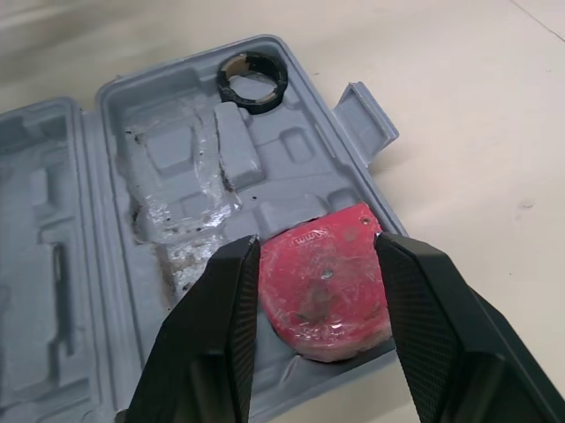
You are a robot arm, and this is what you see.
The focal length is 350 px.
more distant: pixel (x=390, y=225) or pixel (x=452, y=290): pixel (x=390, y=225)
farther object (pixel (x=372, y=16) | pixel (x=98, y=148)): pixel (x=372, y=16)
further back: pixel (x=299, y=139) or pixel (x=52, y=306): pixel (x=299, y=139)
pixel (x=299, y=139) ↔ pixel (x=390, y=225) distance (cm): 7.2
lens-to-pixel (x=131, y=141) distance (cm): 20.6
